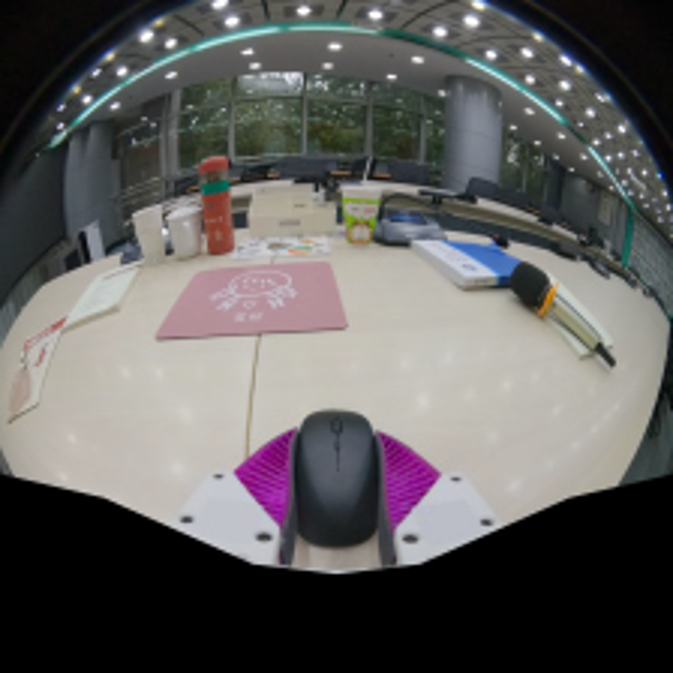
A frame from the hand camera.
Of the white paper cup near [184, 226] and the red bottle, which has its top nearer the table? the white paper cup
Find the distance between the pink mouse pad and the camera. approximately 379 mm
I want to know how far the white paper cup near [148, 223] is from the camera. approximately 433 mm
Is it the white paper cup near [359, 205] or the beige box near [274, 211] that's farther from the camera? the beige box
